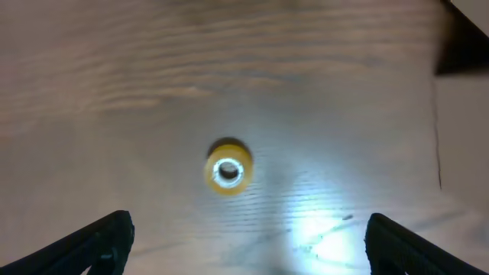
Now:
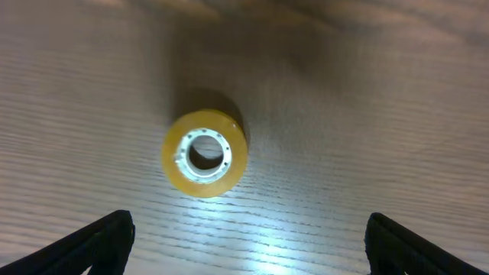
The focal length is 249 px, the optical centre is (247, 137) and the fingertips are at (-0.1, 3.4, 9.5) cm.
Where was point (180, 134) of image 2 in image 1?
[212, 164]
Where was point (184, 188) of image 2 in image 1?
[222, 192]
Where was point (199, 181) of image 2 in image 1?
[230, 186]
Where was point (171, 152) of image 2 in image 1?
[210, 175]
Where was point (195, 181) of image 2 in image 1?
[227, 187]
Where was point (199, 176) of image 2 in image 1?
[229, 184]
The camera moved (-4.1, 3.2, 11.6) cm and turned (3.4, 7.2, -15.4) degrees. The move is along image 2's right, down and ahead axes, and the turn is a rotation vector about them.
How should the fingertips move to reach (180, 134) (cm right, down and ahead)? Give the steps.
In image 1: (212, 164)
Lens distortion: small
Corrected for the turn = (212, 164) rotated by (-3.4, -7.2, 15.4) degrees = (171, 165)
Disparity in y = 165 − 134 = 31 px
Pixels from centre = 165 − 137 = 28 px
Depth = (focal length × move down − pixels from centre × move ahead) ÷ disparity = (249 × 3.2 − 28 × 11.6) ÷ 31 = (796.8 − 324.8) ÷ 31 = 472 ÷ 31 = 15.2 cm
Right of the camera = (x − centre x) × depth ÷ focal length = (180 − 247) × 15.2 ÷ 249 = -4.1 cm
Down from the camera = (y − centre y) × depth ÷ focal length = (134 − 137) × 15.2 ÷ 249 = -0.2 cm
From the fingertips = (right, down, depth) − fingertips = (-4.1, -0.2, 15.2) − (-0.1, 3.4, 9.5) = (-4.0, -3.6, 5.7) cm
Between the fingers? no
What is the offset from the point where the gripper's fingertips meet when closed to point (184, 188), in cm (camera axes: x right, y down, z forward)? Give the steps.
In image 1: (222, 192)
Lens distortion: small
Corrected for the turn = (222, 192) rotated by (-3.4, -7.2, 15.4) degrees = (173, 196)
Disparity in x = 173 − 184 = -11 px
Pixels from centre = 173 − 247 = -74 px
Depth = (focal length × move right − pixels from centre × move ahead) ÷ disparity = (249 × (-4.1) − (-74) × 11.6) ÷ (-11) = (-1020.9 − (-858.4)) ÷ (-11) = -162.5 ÷ (-11) = 14.8 cm
Right of the camera = (x − centre x) × depth ÷ focal length = (184 − 247) × 14.8 ÷ 249 = -3.7 cm
Down from the camera = (y − centre y) × depth ÷ focal length = (188 − 137) × 14.8 ÷ 249 = 3.0 cm
From the fingertips = (right, down, depth) − fingertips = (-3.7, 3.0, 14.8) − (-0.1, 3.4, 9.5) = (-3.6, -0.4, 5.3) cm
Between the fingers? no
